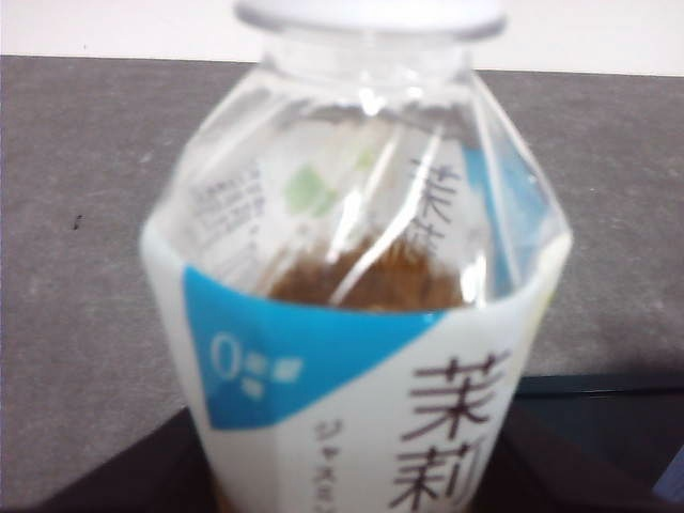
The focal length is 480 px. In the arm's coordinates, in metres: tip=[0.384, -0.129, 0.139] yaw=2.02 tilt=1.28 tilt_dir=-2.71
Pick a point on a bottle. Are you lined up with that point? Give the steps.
Bottle: pixel (355, 241)
Spot straight below the gripper: below the image
Offset right in the image ≈ 0.003 m
Offset up in the image ≈ 0.099 m
Image right, in the arm's axes = (cos(yaw), sin(yaw)) = (cos(2.02), sin(2.02)) = (-0.434, 0.901)
Image up, in the arm's axes = (-sin(yaw), cos(yaw)) = (-0.901, -0.434)
Move = offset right × image right + offset up × image up = 0.003 × (-0.434, 0.901) + 0.099 × (-0.901, -0.434) = (-0.091, -0.040) m
New position = tip + move = (0.384, -0.129) + (-0.091, -0.040) = (0.293, -0.169) m
Length of the move = √((-0.091)² + (-0.040)²) = 0.099 m
Lined up (within 0.02 m)? 0.099 ≥ 0.02, so no
